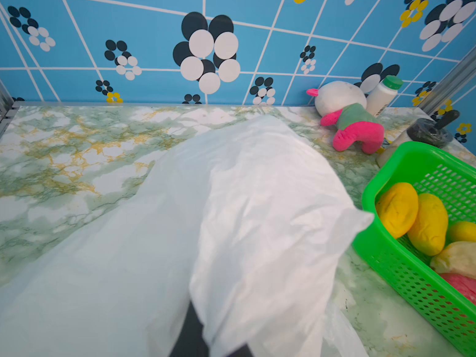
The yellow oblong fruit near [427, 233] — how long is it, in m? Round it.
0.10 m
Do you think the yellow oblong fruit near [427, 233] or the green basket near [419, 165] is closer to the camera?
the yellow oblong fruit
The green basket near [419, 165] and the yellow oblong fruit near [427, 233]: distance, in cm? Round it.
12 cm
